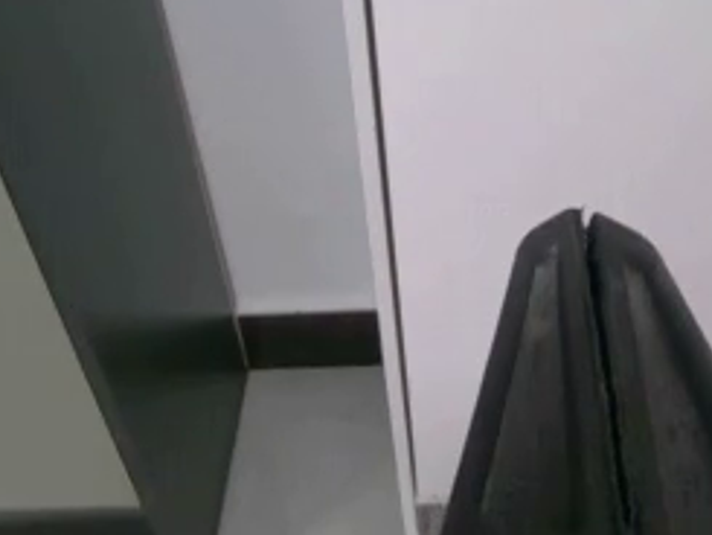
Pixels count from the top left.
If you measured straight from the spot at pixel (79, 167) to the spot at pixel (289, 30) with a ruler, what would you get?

Around 21.5 centimetres.

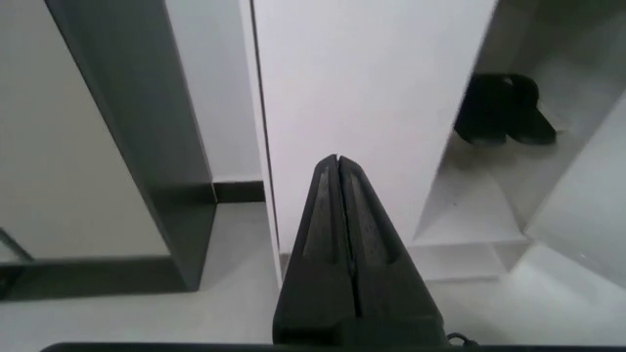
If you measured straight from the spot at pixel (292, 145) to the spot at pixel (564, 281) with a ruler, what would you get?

Around 64.6 centimetres.

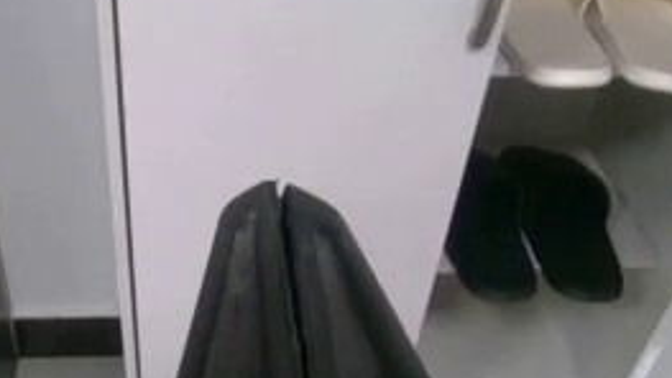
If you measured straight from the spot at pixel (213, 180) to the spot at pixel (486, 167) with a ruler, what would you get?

Around 32.4 centimetres.

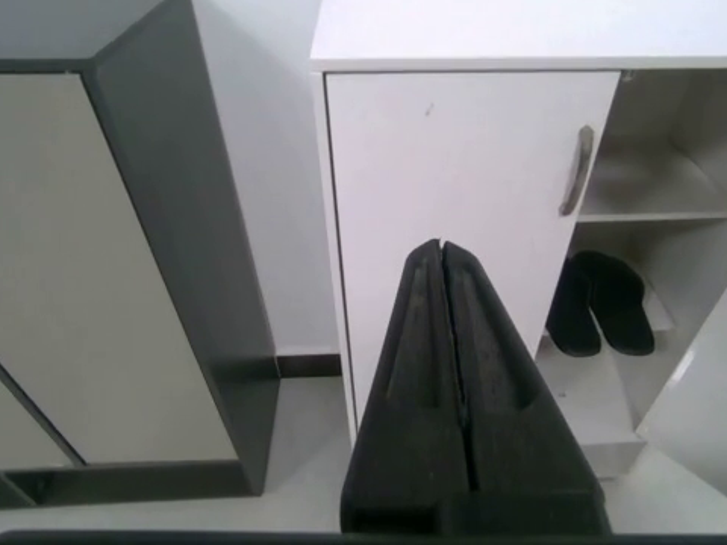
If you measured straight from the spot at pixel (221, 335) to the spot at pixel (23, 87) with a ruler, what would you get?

Around 37.0 centimetres.

